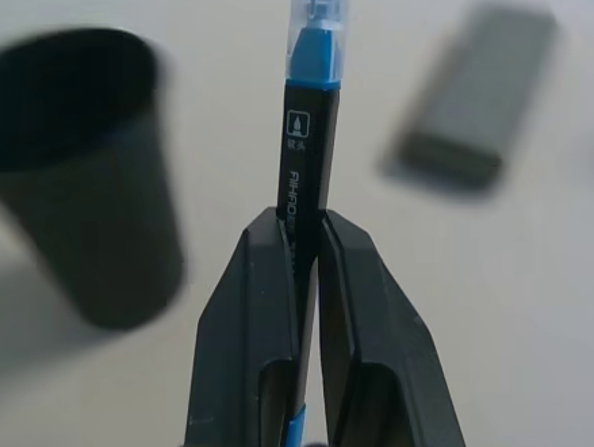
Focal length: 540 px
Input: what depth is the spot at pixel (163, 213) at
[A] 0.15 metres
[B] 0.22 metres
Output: [B] 0.22 metres
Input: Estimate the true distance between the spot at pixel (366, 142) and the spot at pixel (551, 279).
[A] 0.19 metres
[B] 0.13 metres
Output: [B] 0.13 metres
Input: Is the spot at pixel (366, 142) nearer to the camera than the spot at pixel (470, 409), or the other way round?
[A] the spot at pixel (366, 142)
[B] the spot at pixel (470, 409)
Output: [B] the spot at pixel (470, 409)
